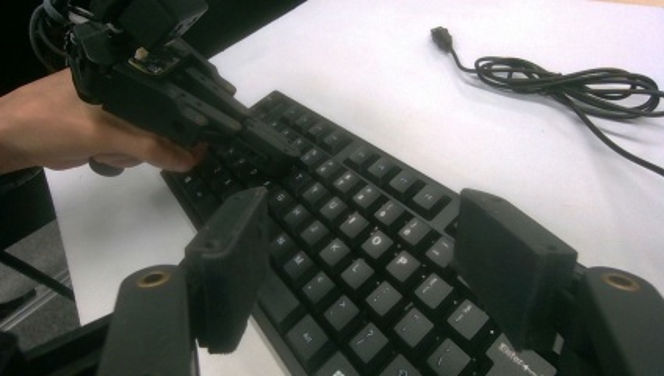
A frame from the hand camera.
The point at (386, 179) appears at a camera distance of 8.3 in.
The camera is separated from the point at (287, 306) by 6.9 in.
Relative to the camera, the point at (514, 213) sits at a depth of 3.3 in.
